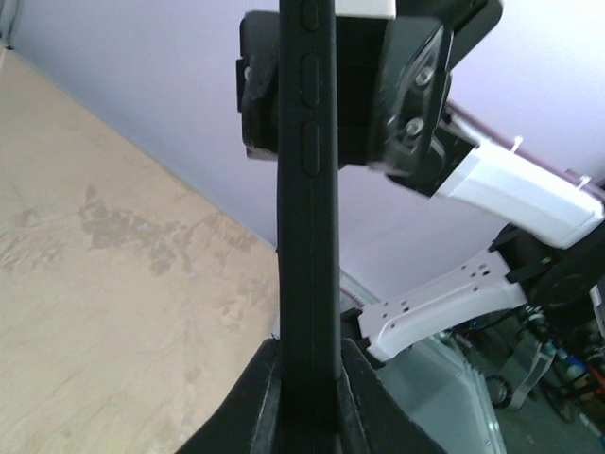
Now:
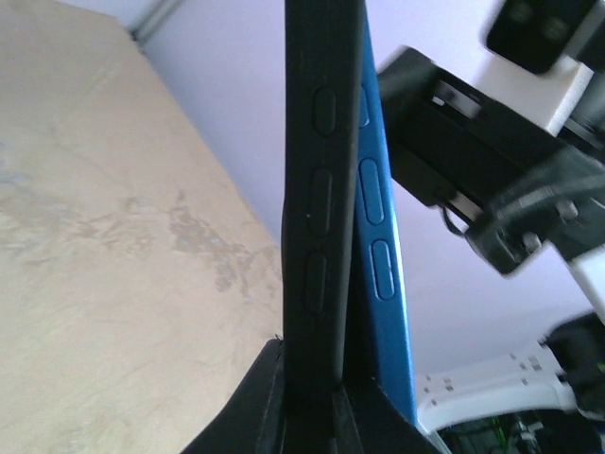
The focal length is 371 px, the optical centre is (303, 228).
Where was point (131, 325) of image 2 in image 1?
[54, 339]
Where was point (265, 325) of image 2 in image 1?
[219, 295]
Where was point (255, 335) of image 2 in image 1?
[209, 307]
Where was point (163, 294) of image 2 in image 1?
[87, 298]
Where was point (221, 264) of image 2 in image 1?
[154, 248]
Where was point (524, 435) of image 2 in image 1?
[531, 317]
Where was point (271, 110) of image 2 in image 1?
[169, 71]
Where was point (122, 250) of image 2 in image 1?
[26, 267]
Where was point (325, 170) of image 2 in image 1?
moved
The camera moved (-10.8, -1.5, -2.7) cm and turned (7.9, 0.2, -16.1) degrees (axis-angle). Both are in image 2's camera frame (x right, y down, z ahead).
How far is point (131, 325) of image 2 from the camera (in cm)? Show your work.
Same point in image 1: (54, 339)
Lens distortion: small
Without the rotation = (54, 339) rotated by (-7.9, -0.2, 16.1) degrees = (13, 318)
Shift in x = 13 - 131 = -118 px
Pixels from centre = 13 - 303 = -290 px
Depth = (focal length * move right - pixels from centre * move ahead) / shift = (371 * (-10.8) - (-290) * (-2.7)) / (-118) = (-4006.8 - 783) / (-118) = -4789.8 / (-118) = 40.6 cm
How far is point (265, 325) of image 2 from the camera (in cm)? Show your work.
Same point in image 1: (219, 295)
Lens distortion: small
Without the rotation = (219, 295) rotated by (-7.9, -0.2, 16.1) degrees = (192, 321)
Shift in x = 192 - 265 = -73 px
Pixels from centre = 192 - 303 = -111 px
Depth = (focal length * move right - pixels from centre * move ahead) / shift = (371 * (-10.8) - (-111) * (-2.7)) / (-73) = (-4006.8 - 299.7) / (-73) = -4306.5 / (-73) = 59.0 cm
